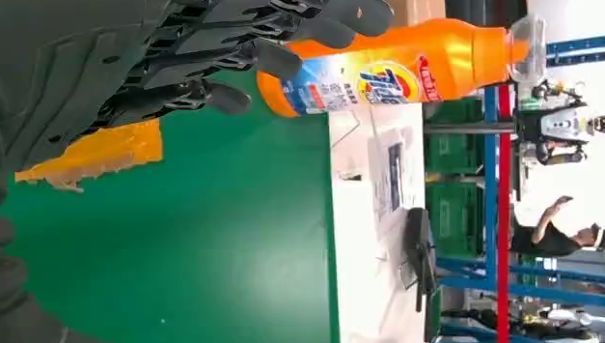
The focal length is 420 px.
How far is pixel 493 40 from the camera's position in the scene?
267 millimetres

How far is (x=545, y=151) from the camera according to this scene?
2109 millimetres

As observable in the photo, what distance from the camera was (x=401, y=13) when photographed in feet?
1.334

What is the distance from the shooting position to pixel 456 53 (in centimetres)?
26.7

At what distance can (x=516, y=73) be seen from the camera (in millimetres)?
271

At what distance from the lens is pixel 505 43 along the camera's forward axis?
0.874 ft

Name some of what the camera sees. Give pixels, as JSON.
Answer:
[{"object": "upright bottle", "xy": [395, 70]}]

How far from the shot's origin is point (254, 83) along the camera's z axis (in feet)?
1.118
